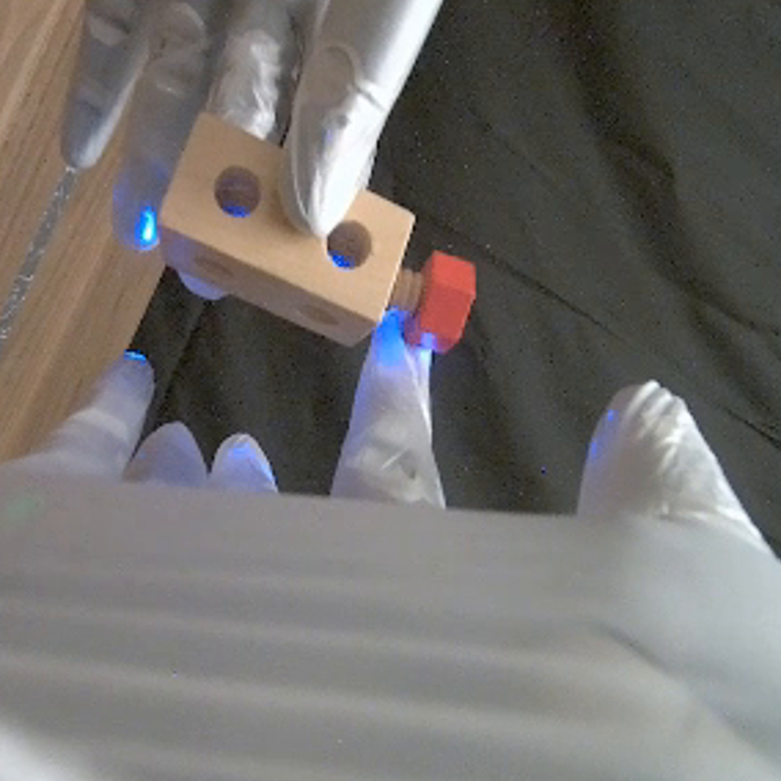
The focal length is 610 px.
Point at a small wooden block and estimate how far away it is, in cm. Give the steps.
Location: (251, 254)
Edge pixels: (175, 184), (392, 284)
Size in pixels = sqrt((392 - 175)**2 + (284 - 184)**2) = 239 px
Real size ~ 6.0 cm
Distance from the camera = focal length * real size / size in pixels = 610 * 6.0 / 239 = 15.3 cm
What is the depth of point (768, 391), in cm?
69.7
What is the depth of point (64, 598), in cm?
6.4
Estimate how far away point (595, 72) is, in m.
0.67
